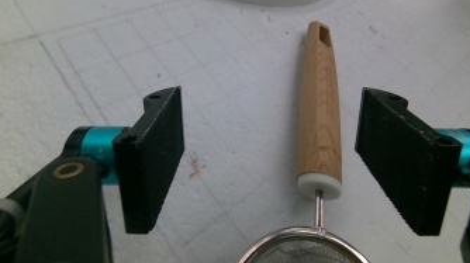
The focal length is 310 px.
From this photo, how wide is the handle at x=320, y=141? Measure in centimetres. about 2.0 cm
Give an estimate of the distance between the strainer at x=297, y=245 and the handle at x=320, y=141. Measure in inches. about 1.8 in
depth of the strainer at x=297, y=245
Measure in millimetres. about 121 mm
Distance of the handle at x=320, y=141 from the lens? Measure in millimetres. about 140 mm
